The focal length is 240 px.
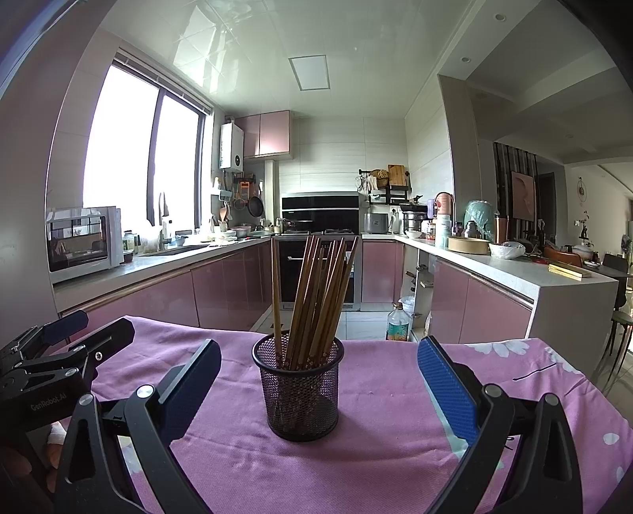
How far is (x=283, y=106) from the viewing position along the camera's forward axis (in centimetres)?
222.4

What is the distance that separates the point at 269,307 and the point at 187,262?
4.776 ft

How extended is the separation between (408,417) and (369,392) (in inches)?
2.57

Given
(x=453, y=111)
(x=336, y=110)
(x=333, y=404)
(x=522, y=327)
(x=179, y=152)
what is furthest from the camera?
(x=336, y=110)

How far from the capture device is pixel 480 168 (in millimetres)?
1422

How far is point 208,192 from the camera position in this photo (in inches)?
83.58

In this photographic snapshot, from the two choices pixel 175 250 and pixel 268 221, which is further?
pixel 268 221

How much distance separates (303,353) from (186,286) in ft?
3.159

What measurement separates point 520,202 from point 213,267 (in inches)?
149.89

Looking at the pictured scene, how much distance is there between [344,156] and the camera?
8.631 ft

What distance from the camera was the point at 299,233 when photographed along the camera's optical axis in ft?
7.916

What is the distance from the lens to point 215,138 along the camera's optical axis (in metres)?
2.083

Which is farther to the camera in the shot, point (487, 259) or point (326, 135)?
point (326, 135)

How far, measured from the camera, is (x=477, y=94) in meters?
1.524

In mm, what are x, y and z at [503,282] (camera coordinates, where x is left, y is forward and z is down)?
(-558, 573, 29)

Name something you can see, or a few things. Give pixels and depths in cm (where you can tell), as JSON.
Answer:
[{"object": "black mesh holder", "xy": [300, 390]}, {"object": "black oven", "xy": [290, 272], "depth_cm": 242.2}, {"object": "counter", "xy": [573, 271]}, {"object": "purple tablecloth", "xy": [396, 415], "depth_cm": 23.2}, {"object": "white microwave", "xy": [85, 241]}, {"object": "bright window", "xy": [139, 158]}]

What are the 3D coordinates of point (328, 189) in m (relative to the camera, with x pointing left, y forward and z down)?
(-0.123, 2.731, -0.986)

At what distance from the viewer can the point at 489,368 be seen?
284mm
